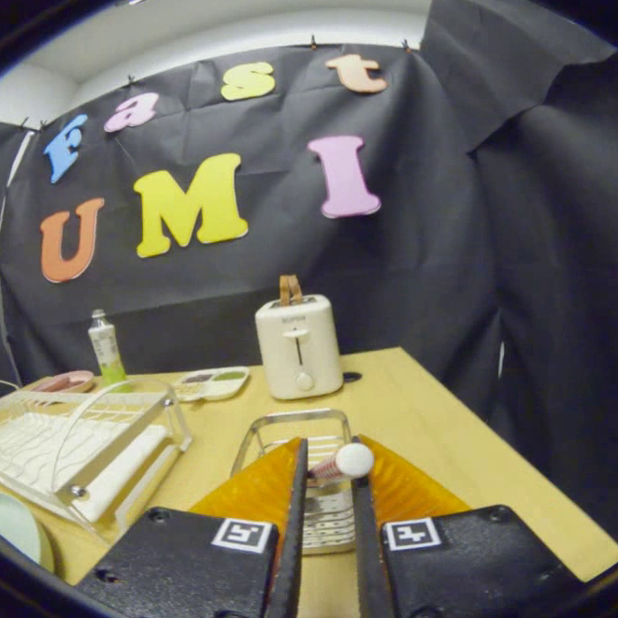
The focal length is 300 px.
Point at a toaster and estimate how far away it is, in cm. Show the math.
Position in the image: (296, 326)
Opposite edges: (261, 353), (337, 341)
Size in the image = sqrt((337 - 261)**2 + (353 - 341)**2) = 77 px
True size ~ 12.1 cm
Distance from the camera = focal length * true size / size in the image = 300 * 12.1 / 77 = 47.1 cm
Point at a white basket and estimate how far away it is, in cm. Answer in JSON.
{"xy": [93, 440], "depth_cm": 30.0}
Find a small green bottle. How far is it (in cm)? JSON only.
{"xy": [101, 331], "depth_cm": 50.2}
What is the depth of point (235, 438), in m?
0.362
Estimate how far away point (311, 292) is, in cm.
77.6
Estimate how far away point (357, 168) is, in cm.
74.7
